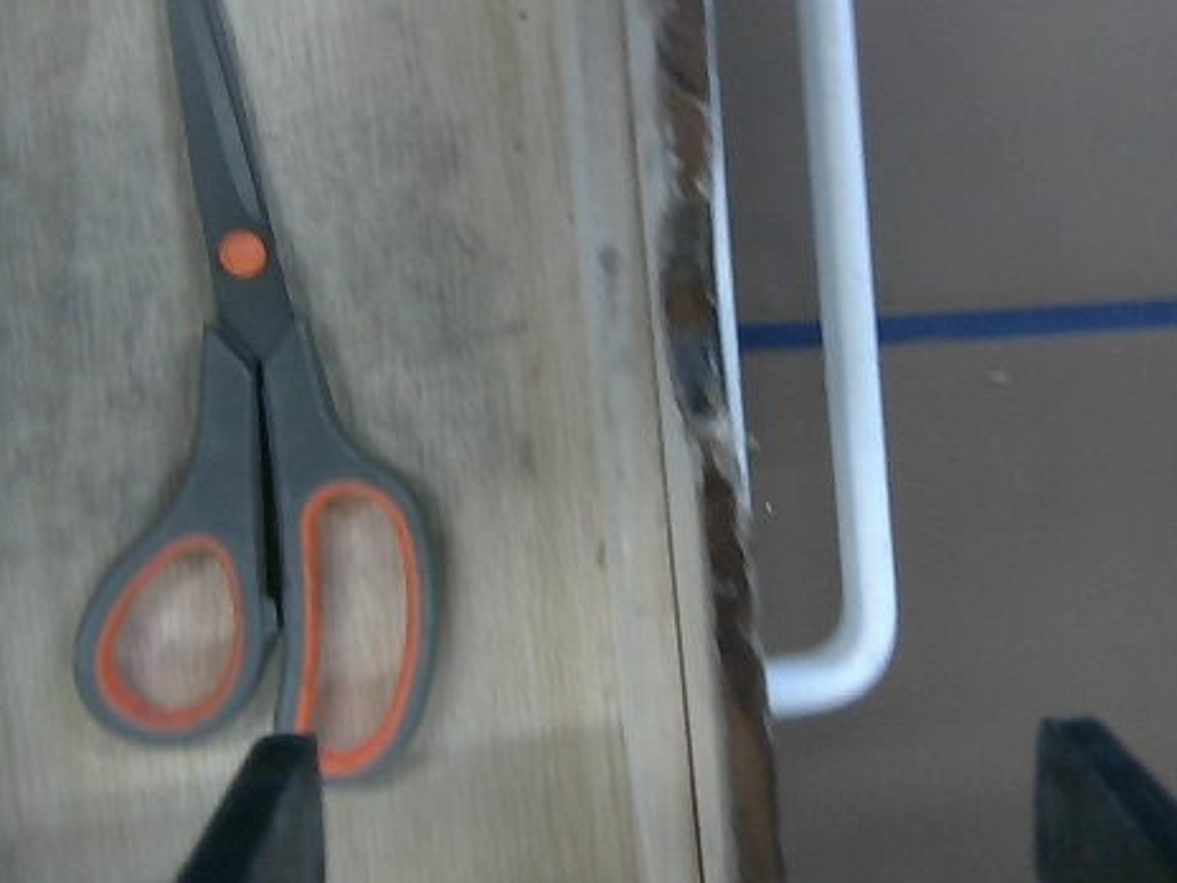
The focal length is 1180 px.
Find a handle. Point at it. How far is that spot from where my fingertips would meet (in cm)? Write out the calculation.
Where the fingertips would meet: at (671, 748), depth ≈ 16.0 cm
Handle: at (148, 686), depth ≈ 26.1 cm
Forward = object depth − fingertip depth = 26.1 − 16.0 = 10.1 cm
Right of the fingertips ≈ -10.8 cm
Down from the fingertips ≈ 2.2 cm
Straight-line distance = √(forward² + right² + down²) = √(10.1² + (-10.8)² + 2.2²) = 14.9 cm
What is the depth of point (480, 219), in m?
0.269
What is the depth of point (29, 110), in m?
0.257
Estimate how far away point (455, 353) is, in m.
0.269
